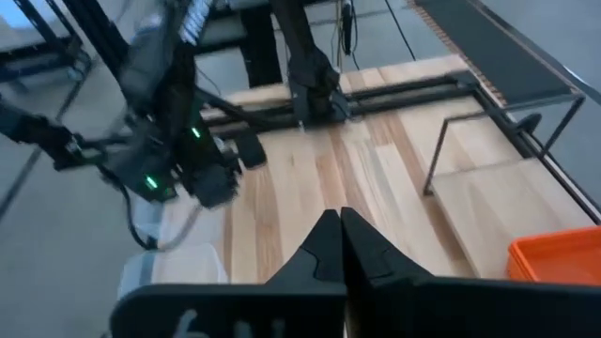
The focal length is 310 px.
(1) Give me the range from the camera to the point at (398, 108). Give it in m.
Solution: 0.741
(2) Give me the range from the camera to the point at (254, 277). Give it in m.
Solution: 0.515
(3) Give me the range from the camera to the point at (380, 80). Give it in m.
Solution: 0.816
